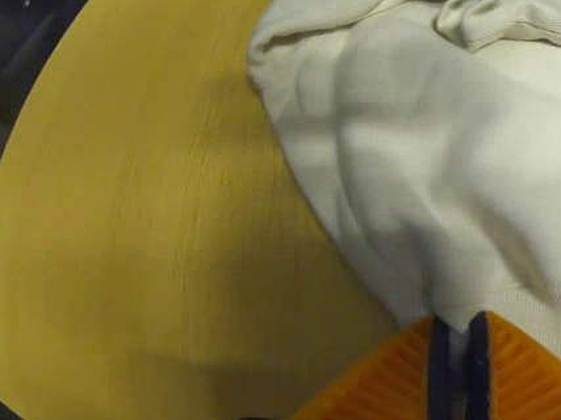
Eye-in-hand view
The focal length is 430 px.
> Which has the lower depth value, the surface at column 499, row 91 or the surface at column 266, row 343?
The nearer one is the surface at column 499, row 91.
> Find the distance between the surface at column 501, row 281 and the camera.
That's 127 millimetres.
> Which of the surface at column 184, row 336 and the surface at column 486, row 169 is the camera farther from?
That's the surface at column 184, row 336.
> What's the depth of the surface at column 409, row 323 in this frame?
The camera is 143 millimetres from the surface at column 409, row 323.
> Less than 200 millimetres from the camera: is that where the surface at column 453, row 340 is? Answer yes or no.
yes
